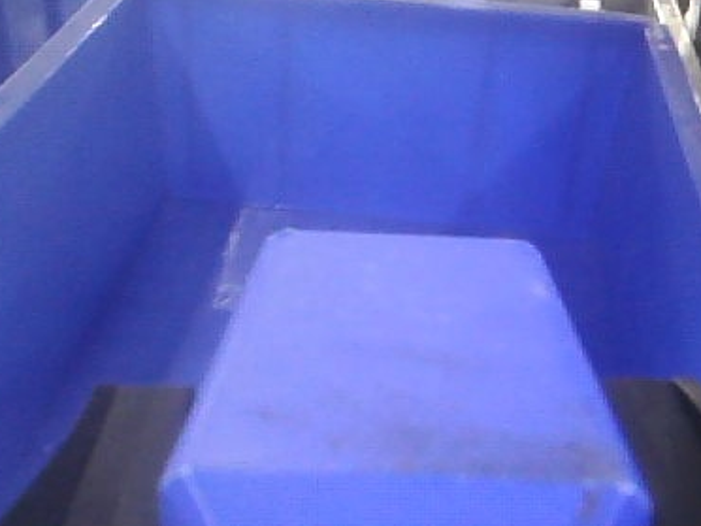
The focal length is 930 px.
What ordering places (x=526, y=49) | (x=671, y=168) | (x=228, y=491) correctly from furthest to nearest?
(x=526, y=49) > (x=671, y=168) > (x=228, y=491)

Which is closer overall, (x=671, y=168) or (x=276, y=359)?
(x=276, y=359)

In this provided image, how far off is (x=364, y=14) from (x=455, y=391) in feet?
1.661

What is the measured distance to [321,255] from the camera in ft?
0.373

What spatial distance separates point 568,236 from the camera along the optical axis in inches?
25.21

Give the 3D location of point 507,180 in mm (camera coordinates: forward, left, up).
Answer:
(623, -106, 56)

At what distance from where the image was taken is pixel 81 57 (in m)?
0.510

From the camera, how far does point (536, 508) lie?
2.95 inches

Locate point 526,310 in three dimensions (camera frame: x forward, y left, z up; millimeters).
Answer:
(102, -19, -5)

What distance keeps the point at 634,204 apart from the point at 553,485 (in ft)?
1.508

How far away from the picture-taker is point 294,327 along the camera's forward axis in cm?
9.8

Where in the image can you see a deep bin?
(413, 91)

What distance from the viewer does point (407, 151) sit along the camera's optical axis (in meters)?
0.619

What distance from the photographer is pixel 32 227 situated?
47.3 cm

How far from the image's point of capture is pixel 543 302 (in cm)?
10.5

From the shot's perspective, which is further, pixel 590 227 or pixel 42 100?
pixel 590 227

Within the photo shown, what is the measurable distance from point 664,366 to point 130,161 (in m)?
0.351

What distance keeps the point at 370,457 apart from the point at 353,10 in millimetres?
517
